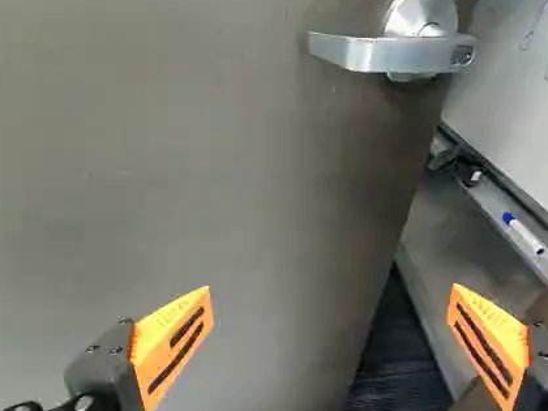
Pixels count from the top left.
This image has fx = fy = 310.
**Question:** Estimate the camera's range to the marker at [522, 235]. Measure in cm.
**Answer:** approx. 57.3cm

**Question:** Depth to the door at [132, 132], please. Measure in cm.
**Answer:** approx. 27.9cm

**Question:** How far away does the spot at pixel [531, 182] sit from the point where this was shot, in cm?
**Answer:** approx. 59.3cm

**Question:** Let me know the depth of the spot at pixel [30, 31]. Measure in cm.
**Answer:** approx. 22.7cm

**Question:** Work out how far the spot at pixel [35, 42] is from the camera's viewpoint. Measure in cm.
**Answer:** approx. 23.0cm

**Question:** please estimate depth for the spot at pixel [450, 193]
Measure in cm.
**Answer:** approx. 95.2cm

